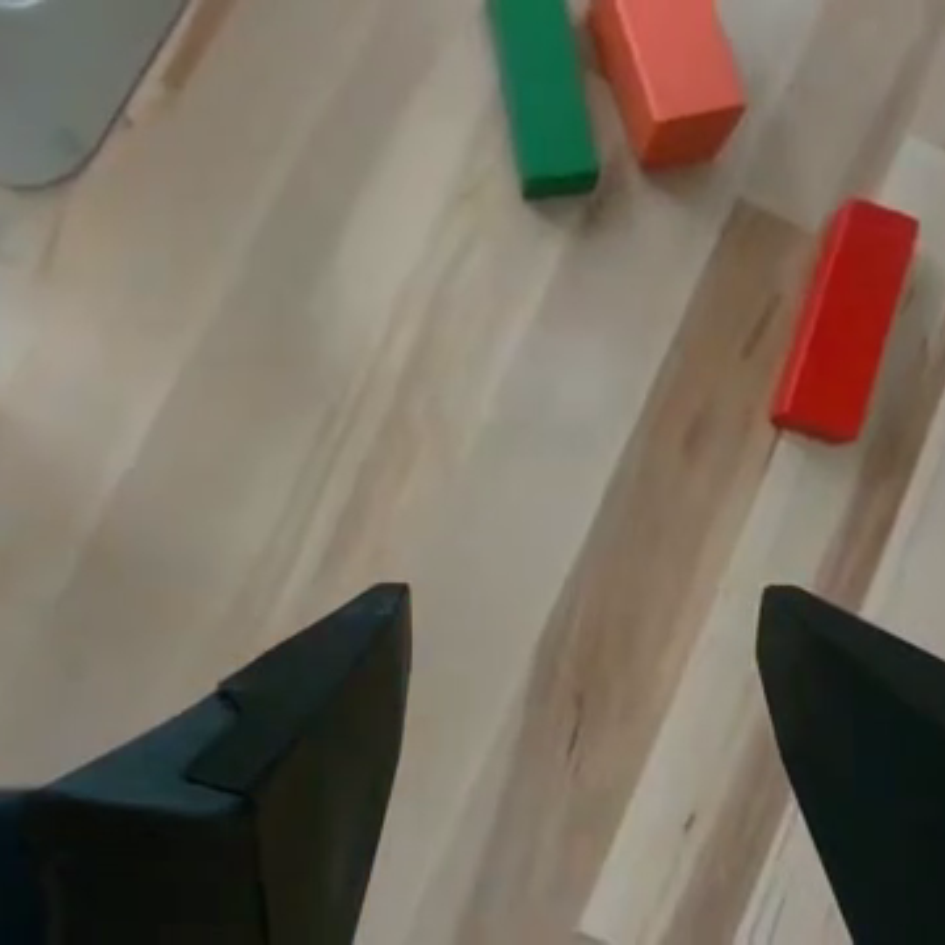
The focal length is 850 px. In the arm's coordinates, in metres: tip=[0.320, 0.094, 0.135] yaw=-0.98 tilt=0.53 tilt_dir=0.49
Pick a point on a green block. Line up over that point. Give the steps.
Green block: pixel (536, 53)
Where the gripper would land: (532, 632)
Offset right in the picture ≈ 0.003 m
Offset up in the picture ≈ 0.180 m
Picture right, in the arm's axes = (cos(yaw), sin(yaw)) = (cos(-0.98), sin(-0.98)) = (0.557, -0.830)
Picture up, in the arm's axes = (-sin(yaw), cos(yaw)) = (0.830, 0.557)
Move = offset right × picture right + offset up × picture up = 0.003 × (0.557, -0.830) + 0.180 × (0.830, 0.557) = (0.151, 0.098) m
New position = tip + move = (0.320, 0.094) + (0.151, 0.098) = (0.471, 0.192) m
Distance to move = √(0.151² + 0.098²) = 0.180 m
Lined up to begin with (within 0.02 m)? 0.180 ≥ 0.02, so no
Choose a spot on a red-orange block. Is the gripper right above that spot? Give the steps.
Red-orange block: pixel (822, 395)
Where the gripper would land: (532, 632)
Offset right in the picture ≈ 0.088 m
Offset up in the picture ≈ 0.070 m
Picture right, in the arm's axes = (cos(yaw), sin(yaw)) = (cos(-0.98), sin(-0.98)) = (0.557, -0.830)
Picture up, in the arm's axes = (-sin(yaw), cos(yaw)) = (0.830, 0.557)
Move = offset right × picture right + offset up × picture up = 0.088 × (0.557, -0.830) + 0.070 × (0.830, 0.557) = (0.107, -0.034) m
New position = tip + move = (0.320, 0.094) + (0.107, -0.034) = (0.427, 0.060) m
Distance to move = √(0.107² + (-0.034)²) = 0.112 m
Lined up (within 0.02 m)? 0.112 ≥ 0.02, so no
